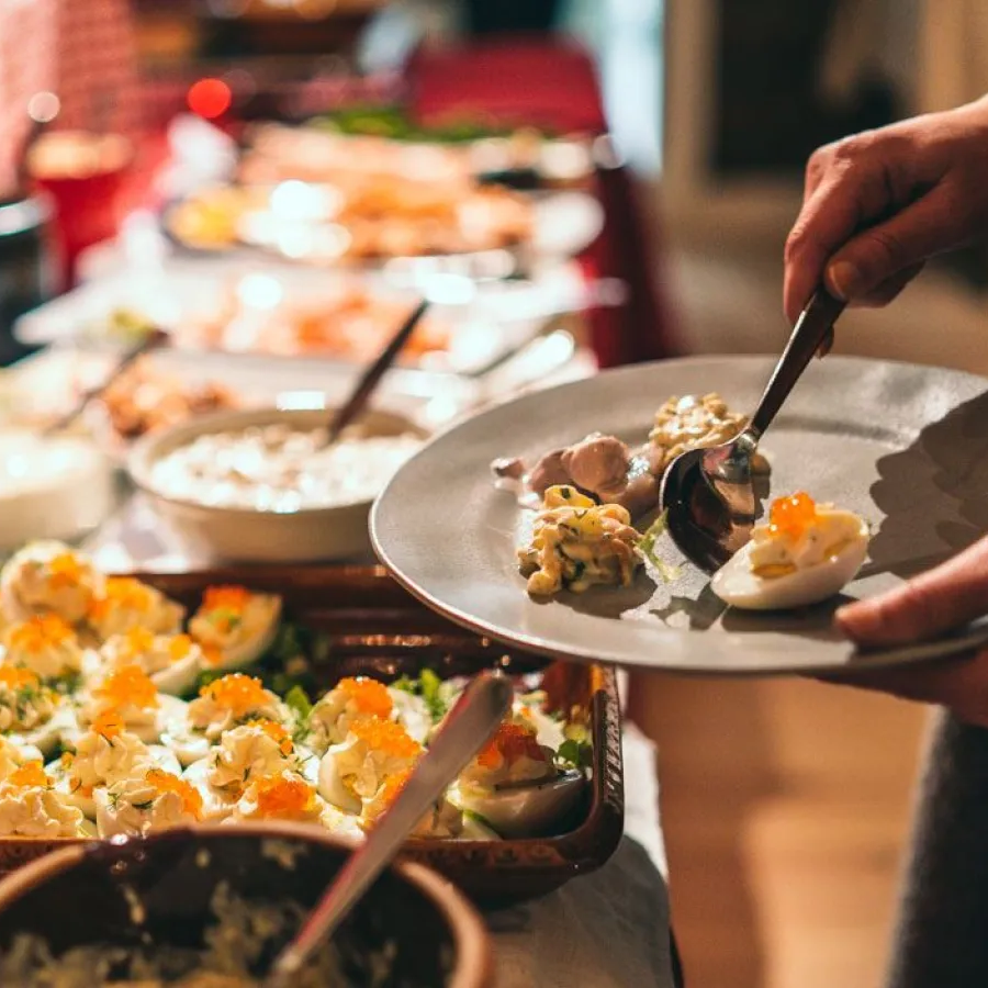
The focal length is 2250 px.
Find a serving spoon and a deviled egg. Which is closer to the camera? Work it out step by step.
Serving spoon: pixel (728, 467), depth ≈ 100.7 cm
Deviled egg: pixel (794, 557), depth ≈ 87.8 cm
Depths: 87.8 < 100.7
Answer: deviled egg
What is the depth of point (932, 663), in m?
0.84
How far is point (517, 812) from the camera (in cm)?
93.5
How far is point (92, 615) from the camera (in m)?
1.14
